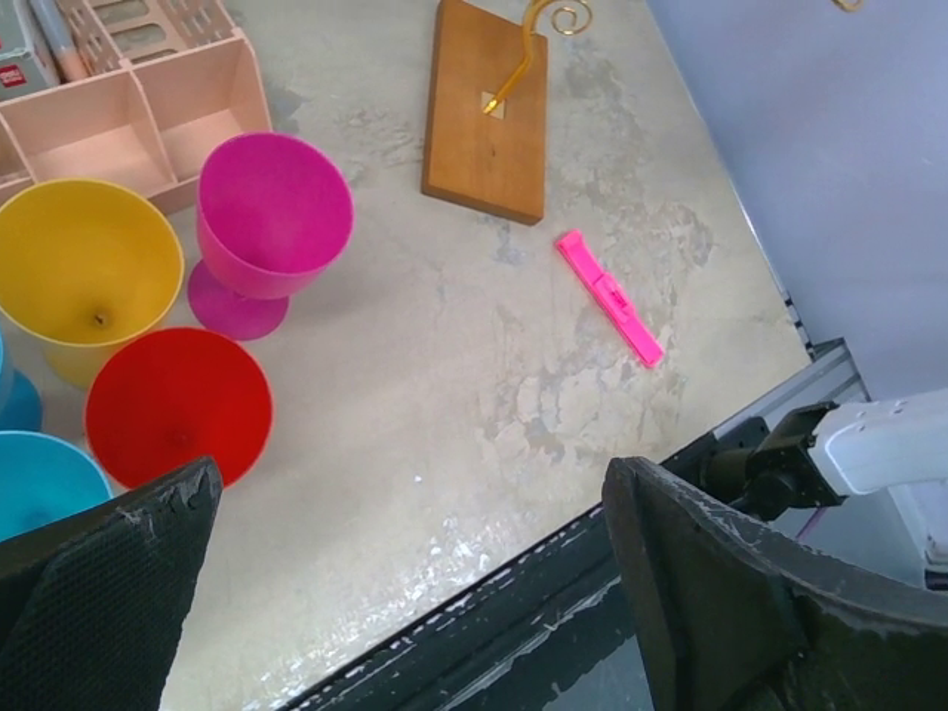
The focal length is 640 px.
Is the yellow cup at <80, 252> left or right of the gripper, and by how much?
a. right by 7.8 in
b. left by 7.8 in
-> b. left by 7.8 in
How big is the gap between the gripper tips and the magenta cup at <276, 200>?
a. 11.7 in
b. 5.4 in
c. 2.5 in
d. 1.2 in
-> a. 11.7 in
Would a 5 in advance of the TCP along its approach vector fall short of the yellow cup at <80, 252>?
a. No
b. Yes
-> b. Yes
